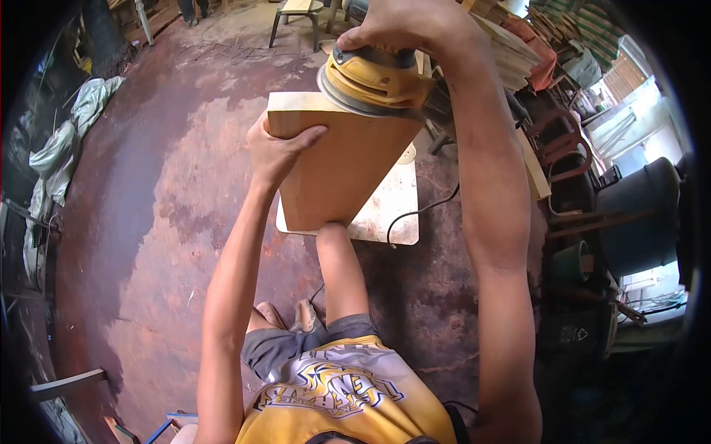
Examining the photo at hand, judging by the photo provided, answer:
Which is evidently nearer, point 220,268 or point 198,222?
point 220,268

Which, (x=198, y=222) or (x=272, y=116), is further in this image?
(x=198, y=222)

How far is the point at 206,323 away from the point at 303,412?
17.8cm

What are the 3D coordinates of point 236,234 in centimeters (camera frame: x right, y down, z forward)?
(-15.1, 0.2, 28.9)

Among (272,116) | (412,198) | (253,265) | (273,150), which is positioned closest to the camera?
(272,116)

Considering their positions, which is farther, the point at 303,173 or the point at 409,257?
the point at 409,257

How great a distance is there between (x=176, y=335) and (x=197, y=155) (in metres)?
1.011

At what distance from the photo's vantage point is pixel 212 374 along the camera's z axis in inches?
8.35

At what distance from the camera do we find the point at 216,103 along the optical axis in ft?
3.899

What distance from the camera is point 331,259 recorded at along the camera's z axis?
1.971 ft

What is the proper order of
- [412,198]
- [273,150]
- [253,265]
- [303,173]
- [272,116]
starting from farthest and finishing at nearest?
[412,198] → [303,173] → [253,265] → [273,150] → [272,116]

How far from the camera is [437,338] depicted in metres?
1.135

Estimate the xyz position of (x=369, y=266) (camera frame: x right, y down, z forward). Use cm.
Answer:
(11.4, 16.4, 112.1)

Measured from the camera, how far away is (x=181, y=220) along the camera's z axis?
996 mm

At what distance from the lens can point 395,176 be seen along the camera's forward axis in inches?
33.53

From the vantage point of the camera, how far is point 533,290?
1277mm

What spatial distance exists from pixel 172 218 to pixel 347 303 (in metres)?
1.063

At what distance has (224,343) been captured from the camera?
0.256 metres

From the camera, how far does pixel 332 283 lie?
0.592 metres

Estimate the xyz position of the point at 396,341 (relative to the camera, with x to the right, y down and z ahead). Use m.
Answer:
(0.255, 0.552, 1.055)

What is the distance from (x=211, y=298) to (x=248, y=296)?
56 mm

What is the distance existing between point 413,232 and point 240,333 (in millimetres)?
673

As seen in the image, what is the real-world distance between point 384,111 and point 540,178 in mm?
1292
